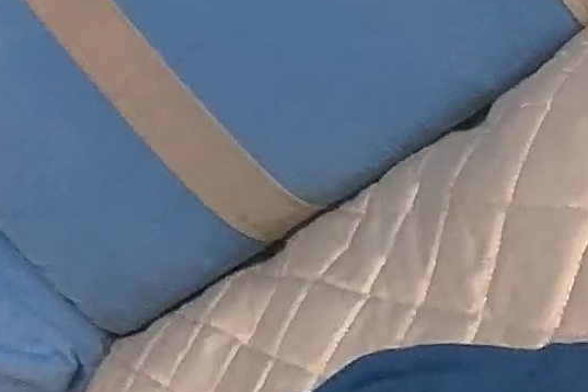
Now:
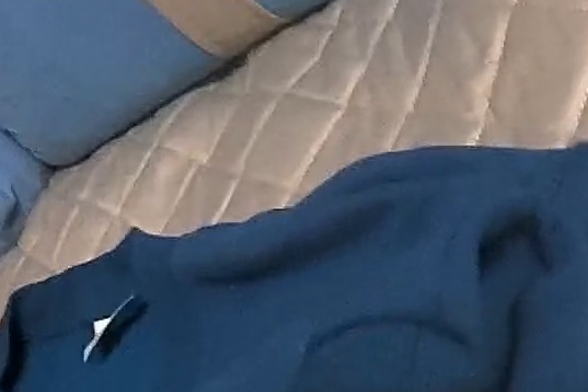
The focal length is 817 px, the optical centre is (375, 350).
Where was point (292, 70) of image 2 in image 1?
[324, 258]
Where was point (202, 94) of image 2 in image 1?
[246, 275]
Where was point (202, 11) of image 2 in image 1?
[234, 195]
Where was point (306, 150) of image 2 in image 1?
[331, 337]
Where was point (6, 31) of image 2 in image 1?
[64, 210]
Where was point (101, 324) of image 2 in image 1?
out of view
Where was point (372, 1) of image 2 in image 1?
[395, 192]
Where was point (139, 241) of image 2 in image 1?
out of view
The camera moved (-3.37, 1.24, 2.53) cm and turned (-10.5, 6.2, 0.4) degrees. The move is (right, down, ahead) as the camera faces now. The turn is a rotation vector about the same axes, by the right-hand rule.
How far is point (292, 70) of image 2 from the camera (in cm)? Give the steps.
In image 1: (324, 258)
Lens distortion: too large to triangulate
Estimated depth ≈ 38.9 cm
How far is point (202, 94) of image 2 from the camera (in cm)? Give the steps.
In image 1: (246, 275)
Lens distortion: too large to triangulate
Estimated depth ≈ 43.4 cm
